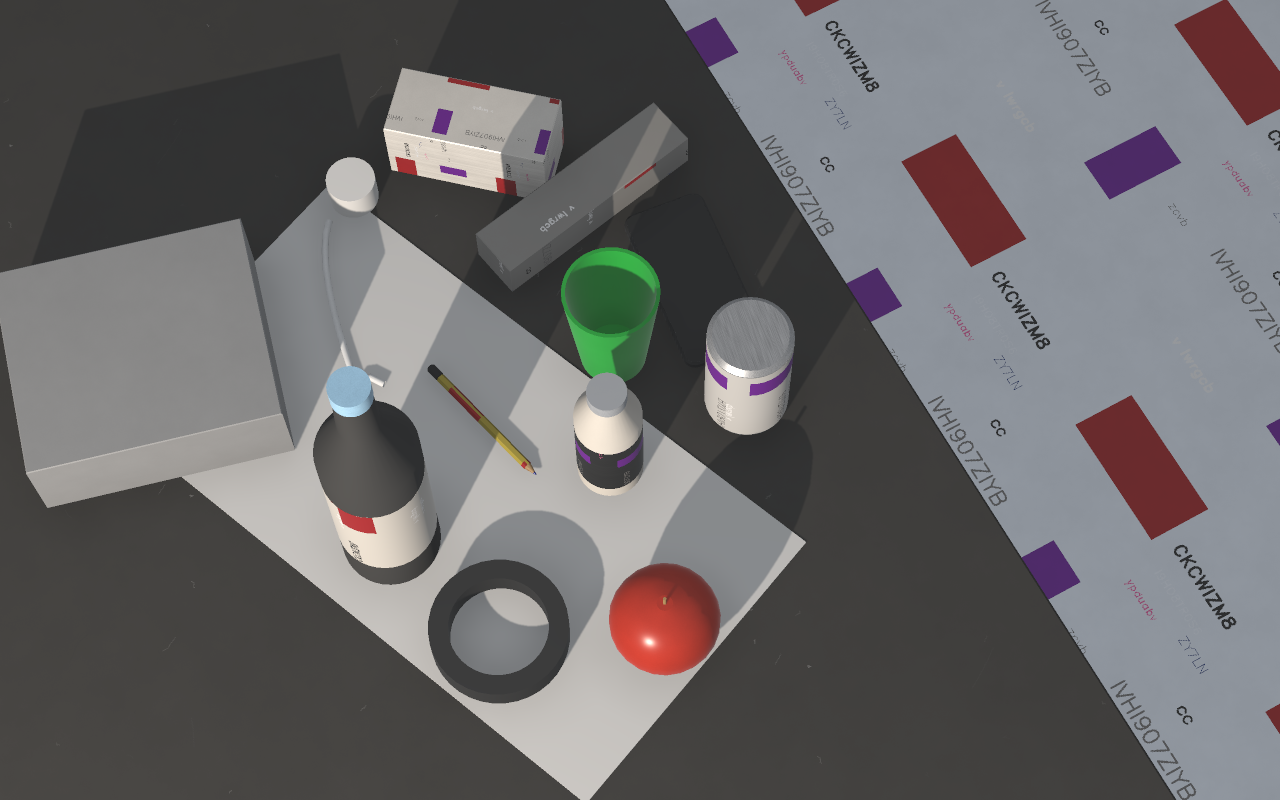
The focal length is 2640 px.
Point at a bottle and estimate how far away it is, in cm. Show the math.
Location: (375, 482)
Edges: (322, 487), (424, 462)
Apparent span = sqrt((424 - 322)^2 + (487 - 462)^2) = 105 px
Physical span: about 7.3 cm
Depth = focal length * physical span / apparent span = 2640 * 7.3 / 105 = 183.5 cm
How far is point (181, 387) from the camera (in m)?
2.007
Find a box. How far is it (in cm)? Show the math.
Location: (473, 133)
Edges: (387, 117), (560, 152)
Apparent span = sqrt((560 - 387)^2 + (152 - 117)^2) = 177 px
Physical span: about 14.1 cm
Depth = focal length * physical span / apparent span = 2640 * 14.1 / 177 = 210.3 cm
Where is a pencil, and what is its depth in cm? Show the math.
Location: (480, 418)
Edges: (429, 366), (536, 474)
Apparent span = sqrt((536 - 429)^2 + (474 - 366)^2) = 152 px
Physical span: about 12.4 cm
Depth = focal length * physical span / apparent span = 2640 * 12.4 / 152 = 215.4 cm
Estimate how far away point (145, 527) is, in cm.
204.5
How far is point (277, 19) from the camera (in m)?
2.217
